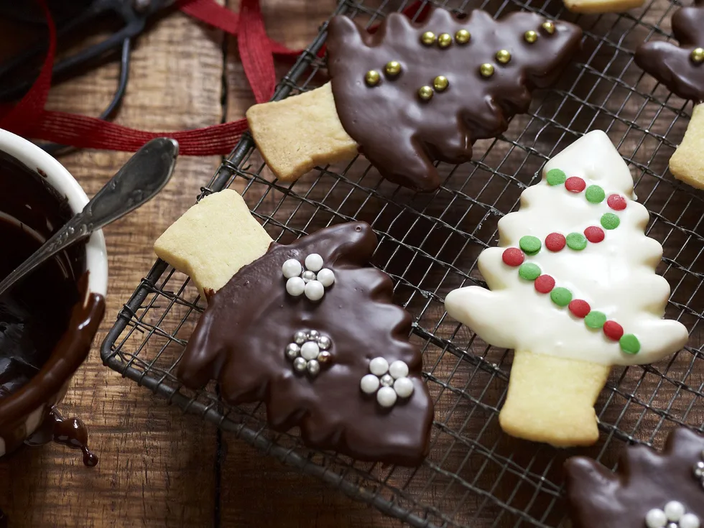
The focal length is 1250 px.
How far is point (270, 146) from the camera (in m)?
0.359
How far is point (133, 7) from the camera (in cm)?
40.2
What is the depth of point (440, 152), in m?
0.356
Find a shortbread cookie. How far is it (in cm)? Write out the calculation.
Location: (414, 91)
Edge pixels: (258, 143), (580, 36)
Apparent size = √((580 - 258)² + (143 - 36)²) = 339 px
Actual size ≈ 9.8 cm
Depth = focal length × actual size / apparent size = 1250 × 9.8 / 339 = 36.1 cm
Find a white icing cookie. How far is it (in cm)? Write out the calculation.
Location: (575, 269)
Edge pixels: (564, 357), (592, 133)
Apparent size = √((592 - 564)² + (357 - 133)²) = 226 px
Actual size ≈ 6.1 cm
Depth = focal length × actual size / apparent size = 1250 × 6.1 / 226 = 33.7 cm
